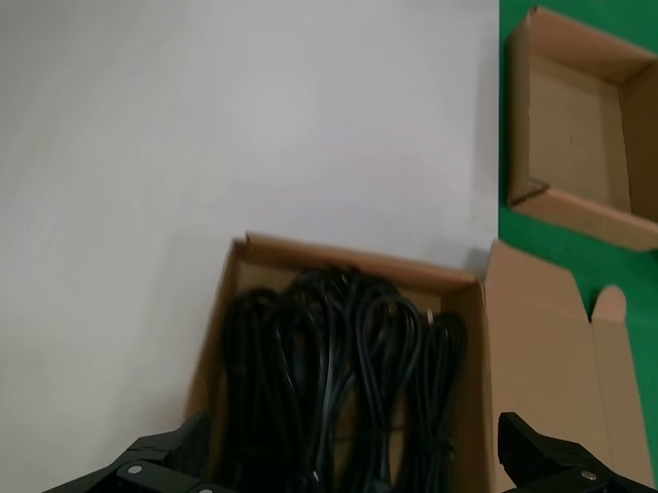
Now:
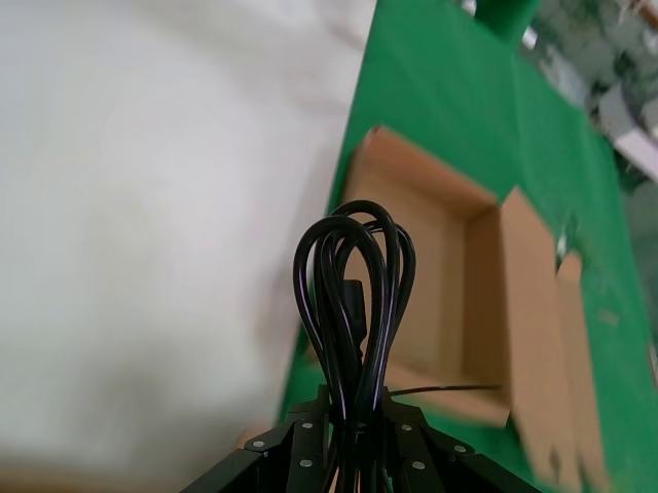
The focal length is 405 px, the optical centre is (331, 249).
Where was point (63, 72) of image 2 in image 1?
[298, 12]
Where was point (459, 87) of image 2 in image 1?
out of view
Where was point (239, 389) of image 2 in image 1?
[469, 225]
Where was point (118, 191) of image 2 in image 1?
[357, 94]
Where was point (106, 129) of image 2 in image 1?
[336, 50]
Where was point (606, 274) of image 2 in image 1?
out of view
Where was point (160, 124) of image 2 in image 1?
[367, 40]
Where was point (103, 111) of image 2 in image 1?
[330, 37]
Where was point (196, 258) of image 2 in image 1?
[419, 137]
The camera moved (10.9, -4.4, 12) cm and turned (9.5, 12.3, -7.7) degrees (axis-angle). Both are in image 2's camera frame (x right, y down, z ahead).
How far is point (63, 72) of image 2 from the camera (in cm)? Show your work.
Match in image 1: (298, 12)
Lens distortion: small
With the camera's turn undone = (298, 12) rotated by (-9.5, -12.3, 7.7) degrees = (241, 81)
Disparity in x = 241 - 63 = 178 px
Pixels from centre = 241 - 331 = -90 px
Depth = (focal length · move right - pixels from centre · move ahead) / disparity = (405 · 10.9 - (-90) · 12) / 178 = (4414.5 - (-1080)) / 178 = 5494.5 / 178 = 30.9 cm
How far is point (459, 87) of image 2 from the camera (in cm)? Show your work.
Match in image 1: out of view, so can't triangulate
Depth by eye ≈ 63.0 cm
